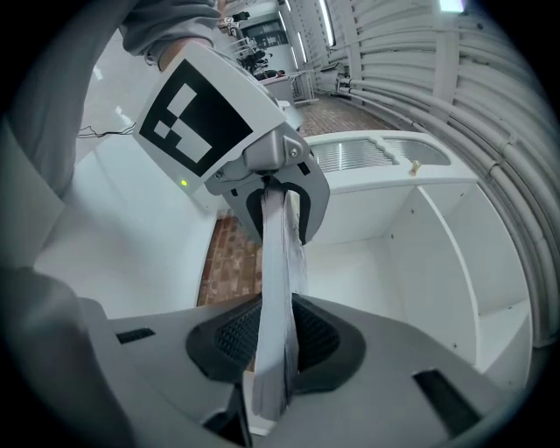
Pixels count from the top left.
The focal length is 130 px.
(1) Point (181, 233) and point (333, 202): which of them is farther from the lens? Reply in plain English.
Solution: The farther one is point (181, 233).
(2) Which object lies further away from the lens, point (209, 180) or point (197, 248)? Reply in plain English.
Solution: I'd go with point (197, 248).
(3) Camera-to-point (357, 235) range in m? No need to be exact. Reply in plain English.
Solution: About 0.40 m.
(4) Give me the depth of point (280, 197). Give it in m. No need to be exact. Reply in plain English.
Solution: About 0.13 m.
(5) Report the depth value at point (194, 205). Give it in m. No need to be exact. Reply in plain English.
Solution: That's 0.62 m.
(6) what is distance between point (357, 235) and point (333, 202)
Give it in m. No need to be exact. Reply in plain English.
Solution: Roughly 0.21 m in a straight line.
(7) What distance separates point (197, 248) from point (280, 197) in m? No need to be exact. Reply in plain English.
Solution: About 0.61 m, straight-line.
